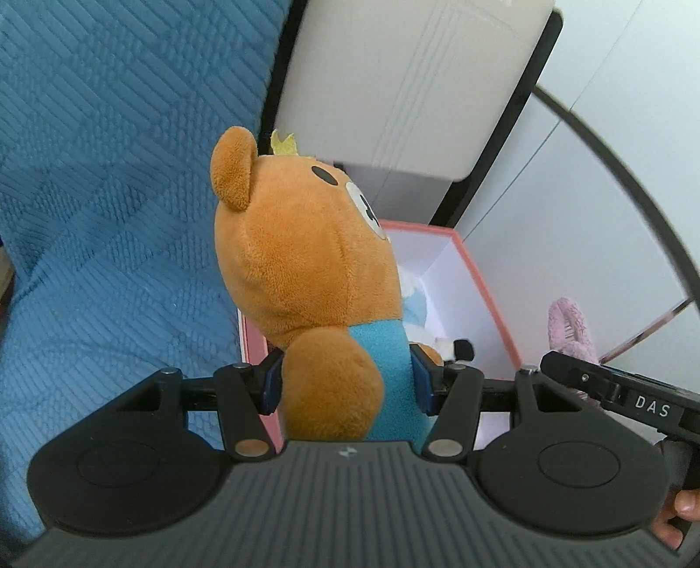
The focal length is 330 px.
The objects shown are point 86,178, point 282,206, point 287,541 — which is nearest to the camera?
point 287,541

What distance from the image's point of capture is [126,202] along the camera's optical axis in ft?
0.973

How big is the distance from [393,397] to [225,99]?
0.262 meters

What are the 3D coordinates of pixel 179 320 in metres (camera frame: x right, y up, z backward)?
(-0.230, -0.036, -0.400)

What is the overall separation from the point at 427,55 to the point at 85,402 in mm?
543

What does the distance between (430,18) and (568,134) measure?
0.288m

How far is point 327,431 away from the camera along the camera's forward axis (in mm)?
102

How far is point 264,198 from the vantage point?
0.365ft

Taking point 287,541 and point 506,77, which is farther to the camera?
point 506,77

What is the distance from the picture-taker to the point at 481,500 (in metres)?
0.047

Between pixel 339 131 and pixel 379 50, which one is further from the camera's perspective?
pixel 339 131

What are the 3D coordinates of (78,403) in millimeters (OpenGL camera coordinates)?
(-329, -133, -280)

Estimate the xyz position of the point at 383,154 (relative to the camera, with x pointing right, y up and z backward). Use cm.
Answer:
(3.8, 16.1, -35.7)

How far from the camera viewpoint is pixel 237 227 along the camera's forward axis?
10.8cm

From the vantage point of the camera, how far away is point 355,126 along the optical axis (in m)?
0.318

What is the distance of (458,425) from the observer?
0.071 m

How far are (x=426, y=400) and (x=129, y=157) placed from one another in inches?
12.84

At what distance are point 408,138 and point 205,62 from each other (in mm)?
235

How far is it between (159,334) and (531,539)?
441mm

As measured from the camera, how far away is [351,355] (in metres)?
0.109

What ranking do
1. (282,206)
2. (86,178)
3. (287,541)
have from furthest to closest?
1. (86,178)
2. (282,206)
3. (287,541)

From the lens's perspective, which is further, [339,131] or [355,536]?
[339,131]

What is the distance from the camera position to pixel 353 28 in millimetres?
226
